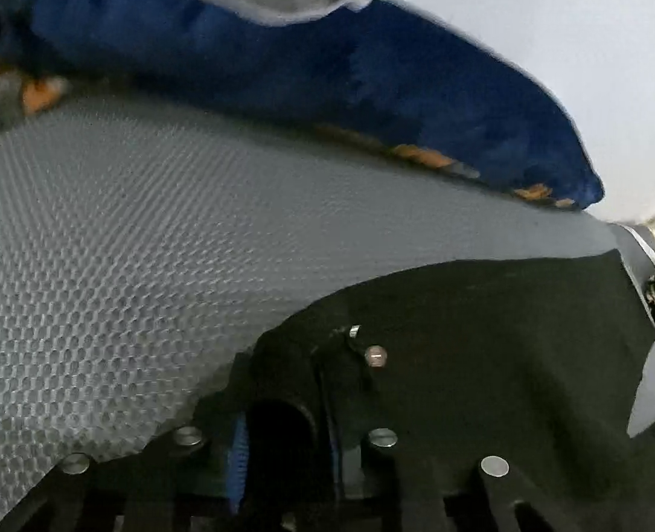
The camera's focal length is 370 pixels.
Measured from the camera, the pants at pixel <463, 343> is 7.8 in away.
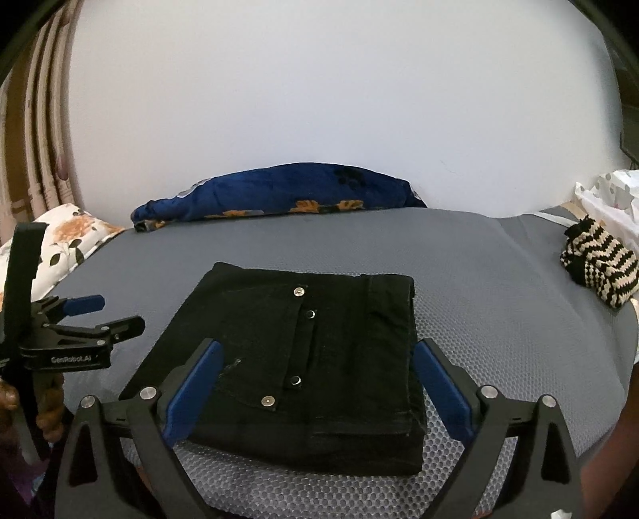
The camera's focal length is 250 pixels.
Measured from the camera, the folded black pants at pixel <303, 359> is 7.7 in away.
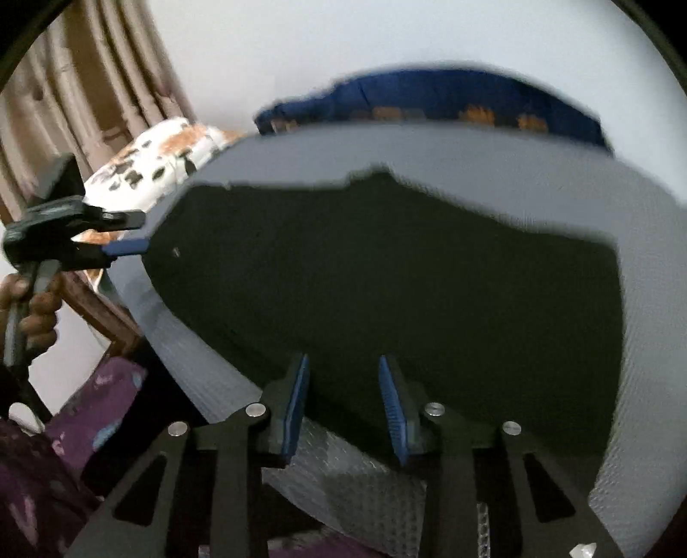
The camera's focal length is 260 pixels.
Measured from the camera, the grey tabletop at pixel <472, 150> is 11.9 in away.
